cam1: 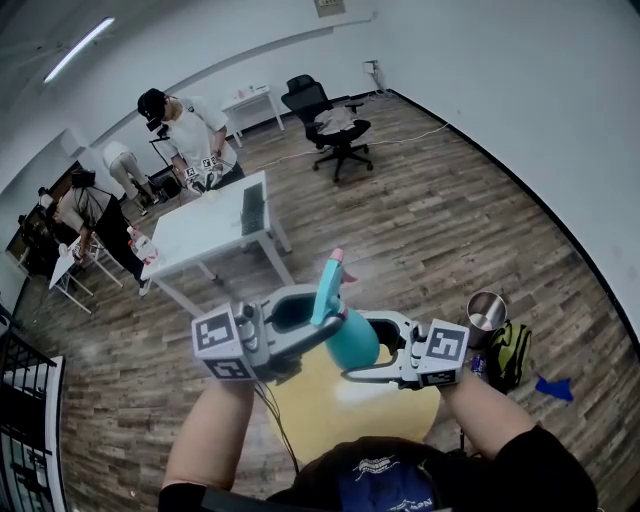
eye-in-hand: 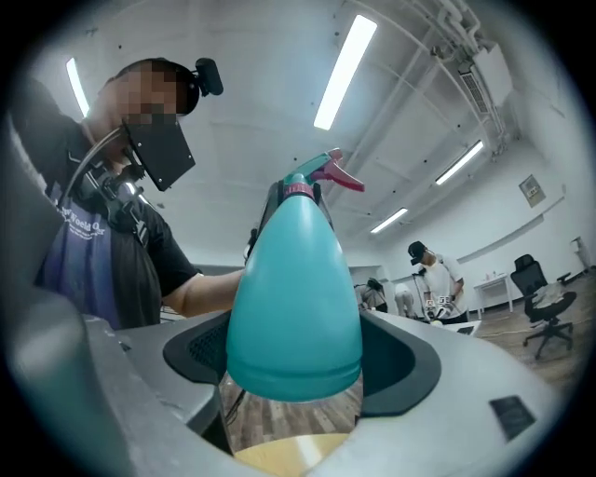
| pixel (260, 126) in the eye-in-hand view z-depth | 2.57 m. |
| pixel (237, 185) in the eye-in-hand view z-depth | 4.13 m. |
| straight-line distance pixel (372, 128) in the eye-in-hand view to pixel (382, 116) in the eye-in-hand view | 0.31 m. |
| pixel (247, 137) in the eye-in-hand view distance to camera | 2.79 m. |
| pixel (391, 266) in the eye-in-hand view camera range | 5.95 m. |
